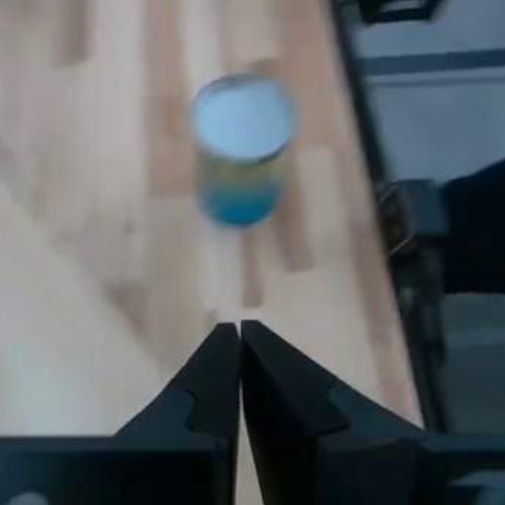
The dark edge bar located at (423, 359) appears at a camera distance of 0.34 m.
To point straight at the can located at (244, 118), the robot's hand shifts in its camera picture up.
Relative to my fingers, the dark edge bar located at (423, 359) is on my right.
I need to move sideways to line up with the can located at (244, 118), and the move is 0.02 m to the right.
The gripper's remaining advance to be level with the can located at (244, 118) is 0.22 m.
